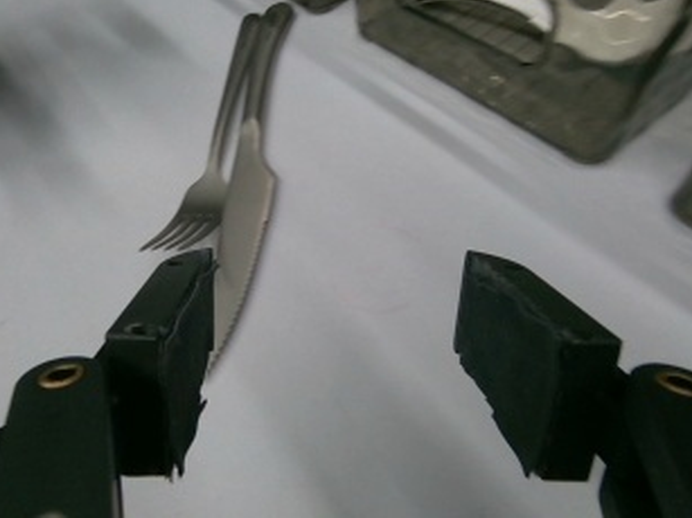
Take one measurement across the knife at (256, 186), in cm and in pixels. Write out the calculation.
Real span: about 2.1 cm
Opposite edges: (231, 182), (273, 190)
Span in pixels = sqrt((273 - 231)^2 + (190 - 182)^2) = 43 px
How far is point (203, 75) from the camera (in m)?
0.279
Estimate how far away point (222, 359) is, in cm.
18.5
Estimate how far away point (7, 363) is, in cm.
20.2
